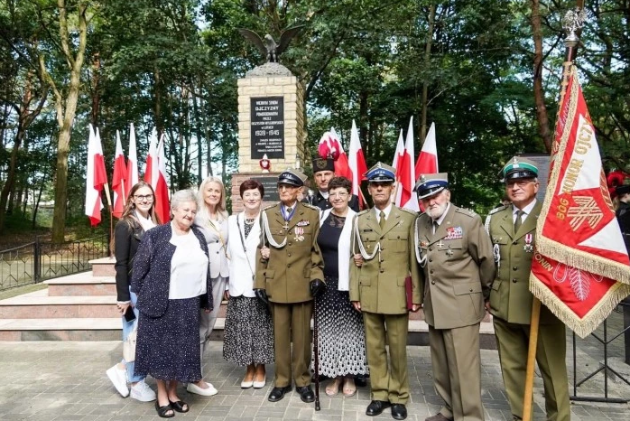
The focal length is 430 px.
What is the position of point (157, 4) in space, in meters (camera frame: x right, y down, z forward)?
(-5.33, -6.94, 14.33)

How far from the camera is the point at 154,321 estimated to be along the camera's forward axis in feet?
11.2

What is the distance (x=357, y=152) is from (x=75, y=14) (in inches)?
601

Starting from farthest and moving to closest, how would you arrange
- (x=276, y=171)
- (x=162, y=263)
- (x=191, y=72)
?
1. (x=191, y=72)
2. (x=276, y=171)
3. (x=162, y=263)

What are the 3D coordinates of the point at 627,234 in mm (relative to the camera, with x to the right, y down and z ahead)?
(3305, 252, 4662)

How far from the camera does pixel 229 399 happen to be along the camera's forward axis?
3809mm

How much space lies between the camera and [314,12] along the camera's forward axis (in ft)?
41.1

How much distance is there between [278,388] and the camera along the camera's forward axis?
380 cm

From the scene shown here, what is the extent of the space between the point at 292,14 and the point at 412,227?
10.9 meters

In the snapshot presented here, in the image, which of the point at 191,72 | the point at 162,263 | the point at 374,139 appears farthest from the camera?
the point at 374,139

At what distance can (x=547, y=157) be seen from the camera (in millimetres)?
6060

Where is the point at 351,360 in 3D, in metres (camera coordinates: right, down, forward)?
(0.32, 1.32, 3.82)

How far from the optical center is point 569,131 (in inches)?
118

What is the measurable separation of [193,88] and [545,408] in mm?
17751

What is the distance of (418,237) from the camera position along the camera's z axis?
3.35m

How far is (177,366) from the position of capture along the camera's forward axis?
3.41 meters

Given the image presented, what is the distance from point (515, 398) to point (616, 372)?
168 cm

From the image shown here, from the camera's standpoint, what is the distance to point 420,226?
338 centimetres

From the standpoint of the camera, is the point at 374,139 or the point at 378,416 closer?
the point at 378,416

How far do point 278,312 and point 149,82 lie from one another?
20578mm

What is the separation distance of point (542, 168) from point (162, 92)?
19003mm

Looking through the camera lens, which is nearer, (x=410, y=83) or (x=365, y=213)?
(x=365, y=213)
